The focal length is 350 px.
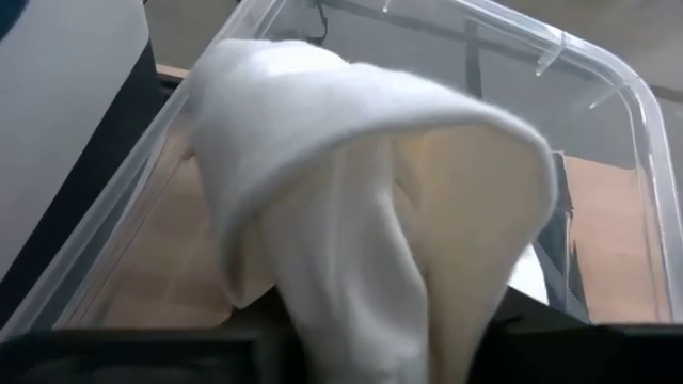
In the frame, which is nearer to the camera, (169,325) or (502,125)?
(502,125)

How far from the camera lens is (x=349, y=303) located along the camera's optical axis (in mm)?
65

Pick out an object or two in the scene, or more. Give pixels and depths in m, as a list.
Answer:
- white cloth (374, 192): 0.071 m

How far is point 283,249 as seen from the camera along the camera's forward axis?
2.78 inches

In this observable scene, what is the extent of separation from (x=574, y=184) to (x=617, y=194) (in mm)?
49

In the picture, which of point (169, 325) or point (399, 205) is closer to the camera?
point (399, 205)

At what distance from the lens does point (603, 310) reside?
0.274 meters

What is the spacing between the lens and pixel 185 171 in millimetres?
252

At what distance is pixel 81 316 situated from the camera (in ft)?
0.663

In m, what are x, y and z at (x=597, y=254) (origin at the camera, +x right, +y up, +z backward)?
(0.214, -0.053, -0.297)

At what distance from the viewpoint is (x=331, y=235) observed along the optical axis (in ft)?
0.224

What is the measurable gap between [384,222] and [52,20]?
15.5cm

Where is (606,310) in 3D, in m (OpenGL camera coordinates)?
(0.206, -0.095, -0.275)

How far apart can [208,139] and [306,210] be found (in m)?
0.035

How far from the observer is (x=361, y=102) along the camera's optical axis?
6.8 centimetres

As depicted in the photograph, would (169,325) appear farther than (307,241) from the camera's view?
Yes

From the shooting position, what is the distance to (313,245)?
68 millimetres
